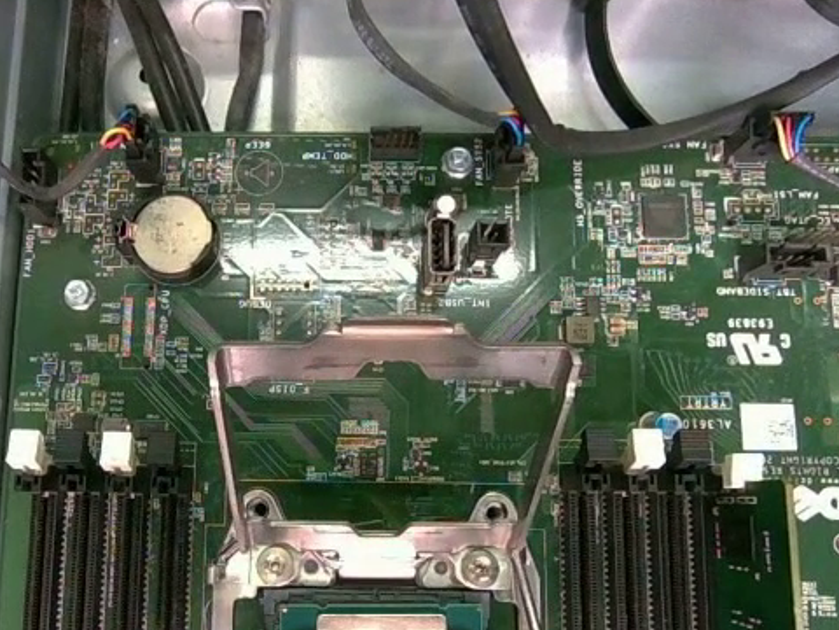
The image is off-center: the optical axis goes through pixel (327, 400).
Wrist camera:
Q1. From the gripper camera's point of view, where exactly is the chip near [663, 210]? Please answer with x, y, z in cm using the axes x right, y up, z forward.
A1. (8.4, 4.8, 17.3)

